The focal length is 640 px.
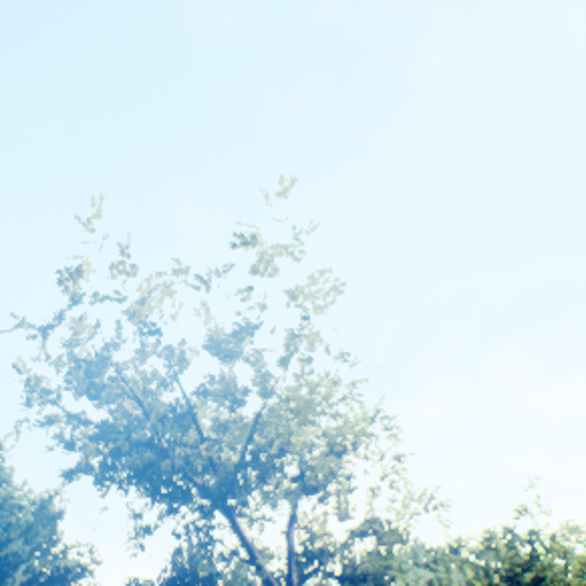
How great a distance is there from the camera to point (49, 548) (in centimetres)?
5550

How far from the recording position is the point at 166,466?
2514 centimetres

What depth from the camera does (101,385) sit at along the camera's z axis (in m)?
23.7

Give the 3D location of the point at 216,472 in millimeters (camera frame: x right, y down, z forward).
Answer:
(-3146, 7348, 24924)

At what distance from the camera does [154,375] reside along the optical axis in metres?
23.5

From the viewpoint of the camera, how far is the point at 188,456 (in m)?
22.7

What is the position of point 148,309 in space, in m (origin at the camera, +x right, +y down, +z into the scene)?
(-5.43, 0.81, 23.08)

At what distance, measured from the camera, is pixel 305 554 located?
23459 millimetres

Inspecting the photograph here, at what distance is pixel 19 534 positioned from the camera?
5285 cm

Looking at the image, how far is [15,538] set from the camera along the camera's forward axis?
51.3 metres

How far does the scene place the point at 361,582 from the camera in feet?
86.8

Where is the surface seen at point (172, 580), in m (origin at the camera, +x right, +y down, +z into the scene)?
(-14.48, 34.94, 72.59)
